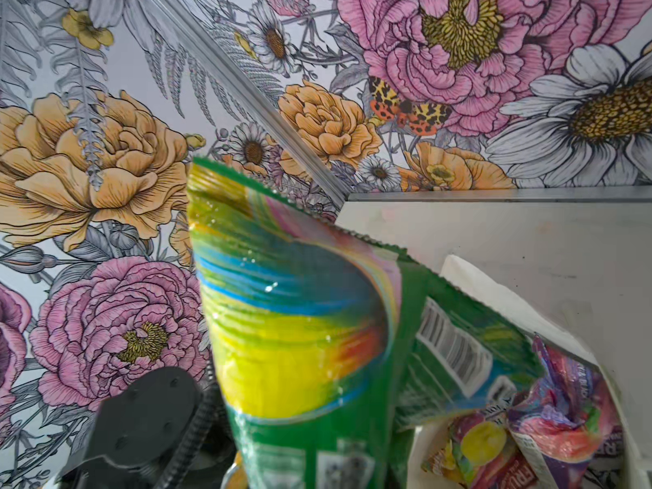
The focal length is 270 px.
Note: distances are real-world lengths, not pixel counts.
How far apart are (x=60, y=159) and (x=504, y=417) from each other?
2.567 ft

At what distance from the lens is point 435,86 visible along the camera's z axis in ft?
1.505

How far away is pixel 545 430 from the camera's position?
233 mm

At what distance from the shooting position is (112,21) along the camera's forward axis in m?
0.534

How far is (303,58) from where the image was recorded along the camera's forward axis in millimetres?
545

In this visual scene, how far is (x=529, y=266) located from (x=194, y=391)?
1.680ft

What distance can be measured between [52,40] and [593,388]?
87.2cm

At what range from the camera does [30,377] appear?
49.8 centimetres

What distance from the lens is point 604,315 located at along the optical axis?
37.0 centimetres

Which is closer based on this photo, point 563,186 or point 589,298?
point 589,298

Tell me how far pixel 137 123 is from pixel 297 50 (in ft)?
1.160

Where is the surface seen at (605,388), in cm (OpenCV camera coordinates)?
(24.2, 11.7, 23.4)

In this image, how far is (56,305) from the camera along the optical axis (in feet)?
1.687

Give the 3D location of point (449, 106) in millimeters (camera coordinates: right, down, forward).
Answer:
(207, -215, 476)

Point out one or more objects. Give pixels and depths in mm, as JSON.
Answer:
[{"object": "pink-yellow packet", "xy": [475, 445], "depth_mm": 280}]

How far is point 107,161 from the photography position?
546mm

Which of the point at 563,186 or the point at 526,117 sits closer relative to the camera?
the point at 526,117

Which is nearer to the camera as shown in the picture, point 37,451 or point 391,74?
point 391,74
